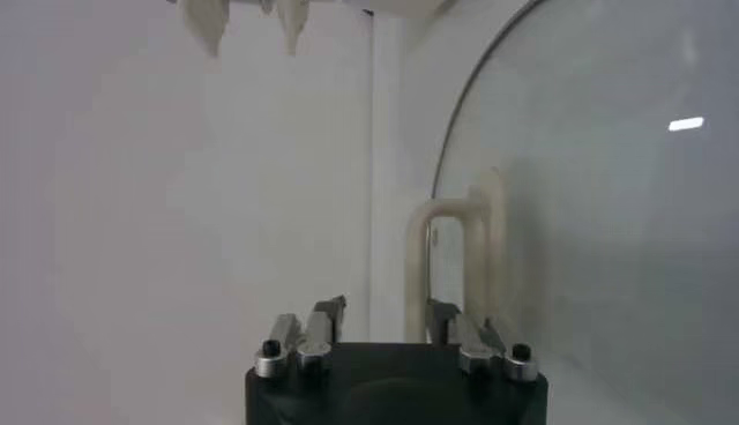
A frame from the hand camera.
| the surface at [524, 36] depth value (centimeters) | 21.4 |
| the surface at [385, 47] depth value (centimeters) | 49.1 |
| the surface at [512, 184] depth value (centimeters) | 23.0 |
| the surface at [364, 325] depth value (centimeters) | 61.2 |
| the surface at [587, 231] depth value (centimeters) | 17.4 |
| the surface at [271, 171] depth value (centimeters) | 57.1 |
